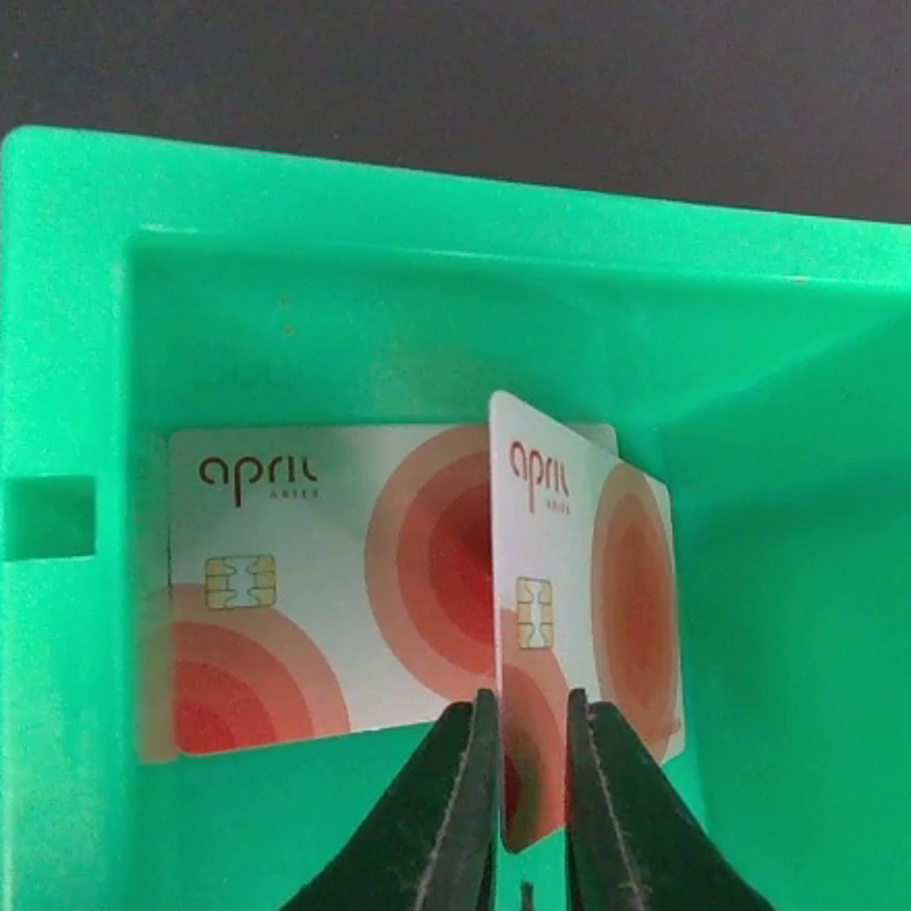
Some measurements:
With the gripper as reference, the card @ (x=333, y=548) sits to the left.
The fingertips would come level with the card @ (x=333, y=548) after a forward move of 2.0 inches.
